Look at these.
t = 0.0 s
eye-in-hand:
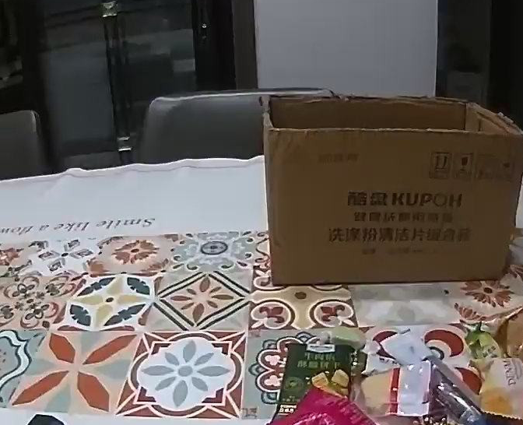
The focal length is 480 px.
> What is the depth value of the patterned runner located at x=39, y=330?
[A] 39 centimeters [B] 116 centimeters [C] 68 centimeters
A
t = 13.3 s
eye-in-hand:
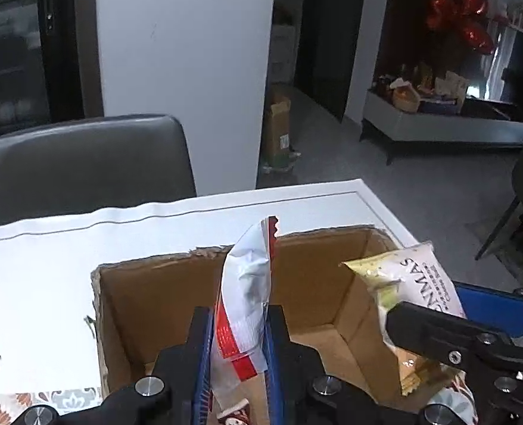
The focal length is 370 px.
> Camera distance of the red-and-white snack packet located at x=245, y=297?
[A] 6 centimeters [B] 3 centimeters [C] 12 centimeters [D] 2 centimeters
C
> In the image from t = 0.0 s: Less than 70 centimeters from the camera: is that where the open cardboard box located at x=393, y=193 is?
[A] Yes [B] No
A
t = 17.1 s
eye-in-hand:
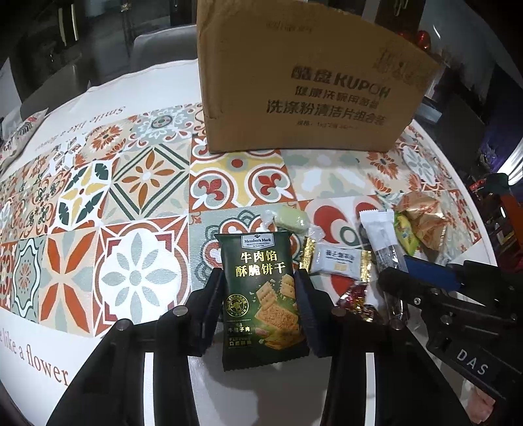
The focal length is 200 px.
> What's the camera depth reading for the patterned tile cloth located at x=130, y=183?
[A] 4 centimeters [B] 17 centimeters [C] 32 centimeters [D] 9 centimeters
B
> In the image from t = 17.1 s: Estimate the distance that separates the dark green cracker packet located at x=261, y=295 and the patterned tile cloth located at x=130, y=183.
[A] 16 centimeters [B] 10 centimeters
A
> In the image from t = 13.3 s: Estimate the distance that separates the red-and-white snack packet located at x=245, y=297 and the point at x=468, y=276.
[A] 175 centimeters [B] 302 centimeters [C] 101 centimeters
A
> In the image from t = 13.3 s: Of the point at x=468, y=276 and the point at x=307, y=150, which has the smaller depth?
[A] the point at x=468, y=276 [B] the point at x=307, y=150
A
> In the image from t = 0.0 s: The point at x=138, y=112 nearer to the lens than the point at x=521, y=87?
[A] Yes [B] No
A
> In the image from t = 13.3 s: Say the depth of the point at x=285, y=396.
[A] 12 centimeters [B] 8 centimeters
B
